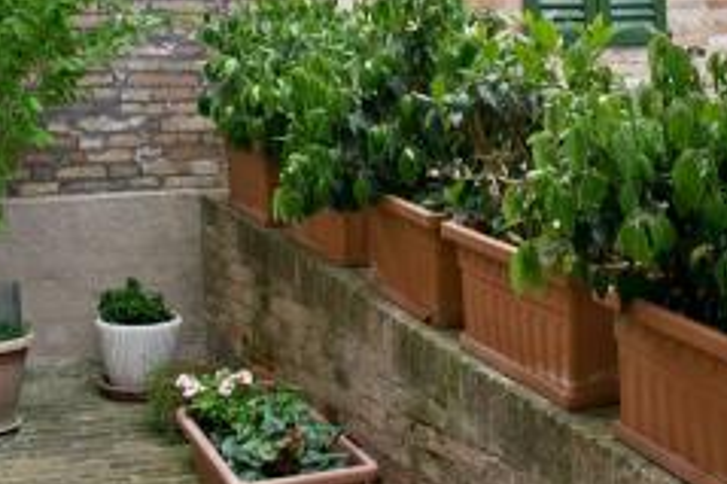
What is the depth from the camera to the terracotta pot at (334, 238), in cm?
551.2
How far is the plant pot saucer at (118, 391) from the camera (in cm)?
680.9
